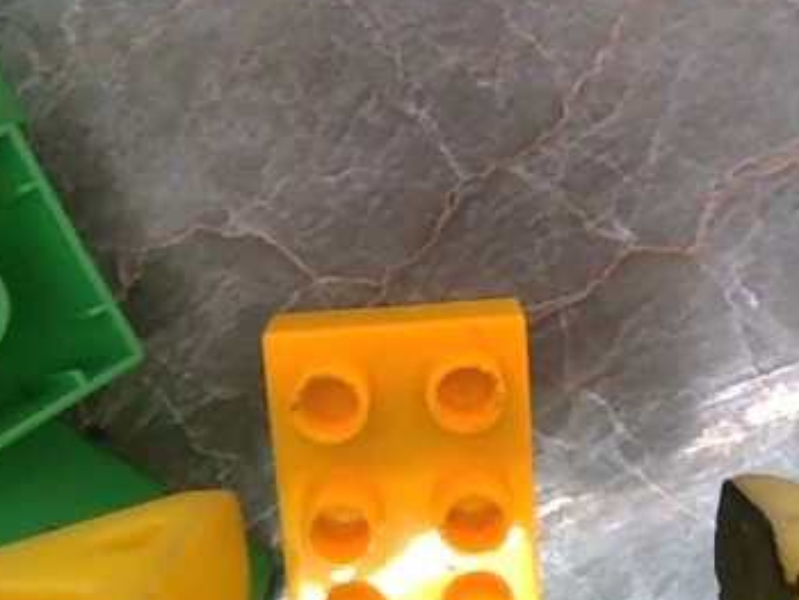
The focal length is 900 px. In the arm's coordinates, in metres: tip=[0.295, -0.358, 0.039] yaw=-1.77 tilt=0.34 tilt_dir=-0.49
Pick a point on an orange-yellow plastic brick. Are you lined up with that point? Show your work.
Orange-yellow plastic brick: pixel (398, 407)
Where the gripper would land: (467, 475)
Error right in the image ~ -0.008 m
Error up in the image ~ 0.009 m
Image right, in the arm's axes = (cos(yaw), sin(yaw)) = (cos(-1.77), sin(-1.77)) = (-0.198, -0.980)
Image up, in the arm's axes = (-sin(yaw), cos(yaw)) = (0.980, -0.198)
Move = error right * image right + error up * image up = -0.008 * (-0.198, -0.980) + 0.009 * (0.980, -0.198) = (0.010, 0.006) m
New position = tip + move = (0.295, -0.358) + (0.010, 0.006) = (0.305, -0.352) m
Distance to move = sqrt(0.010**2 + 0.006**2) = 0.012 m
Lined up (within 0.02 m)? 0.012 < 0.02, so yes
